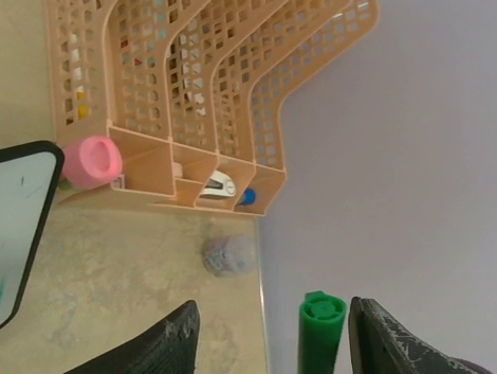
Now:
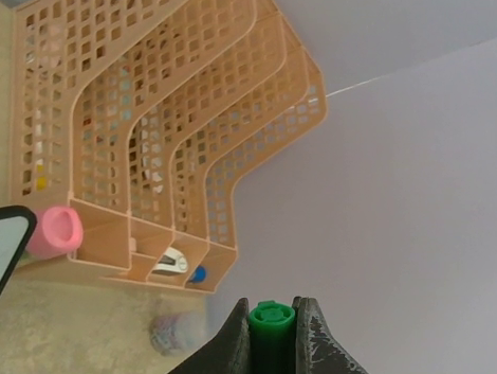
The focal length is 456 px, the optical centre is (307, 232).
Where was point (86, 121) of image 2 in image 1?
[123, 43]
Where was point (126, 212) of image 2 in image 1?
[167, 138]
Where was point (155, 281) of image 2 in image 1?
[204, 205]
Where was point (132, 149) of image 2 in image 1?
[173, 71]
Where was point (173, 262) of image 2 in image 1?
[221, 186]
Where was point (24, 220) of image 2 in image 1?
[51, 156]
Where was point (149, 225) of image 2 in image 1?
[192, 150]
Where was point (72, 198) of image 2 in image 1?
[111, 126]
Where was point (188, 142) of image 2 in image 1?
[231, 59]
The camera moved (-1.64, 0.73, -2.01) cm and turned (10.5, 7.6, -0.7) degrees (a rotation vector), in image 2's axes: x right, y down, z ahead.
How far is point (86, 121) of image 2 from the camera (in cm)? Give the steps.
Match in image 1: (123, 43)
Lens distortion: small
Without the rotation = (123, 43) rotated by (-10.5, -7.6, 0.7) degrees = (64, 124)
Parallax in x = 64 - 86 = -22 px
Pixels from centre = 64 - 307 = -243 px
Depth = (focal length · move right - pixels from centre · move ahead) / parallax = (456 · (-1.64) - (-243) · (-2.01)) / (-22) = (-747.84 - 488.43) / (-22) = -1236.27 / (-22) = 56.2 cm
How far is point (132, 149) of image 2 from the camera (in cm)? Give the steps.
Match in image 1: (173, 71)
Lens distortion: small
Without the rotation = (173, 71) rotated by (-10.5, -7.6, 0.7) degrees = (114, 153)
Parallax in x = 114 - 132 = -18 px
Pixels from centre = 114 - 307 = -193 px
Depth = (focal length · move right - pixels from centre · move ahead) / parallax = (456 · (-1.64) - (-193) · (-2.01)) / (-18) = (-747.84 - 387.93) / (-18) = -1135.77 / (-18) = 63.1 cm
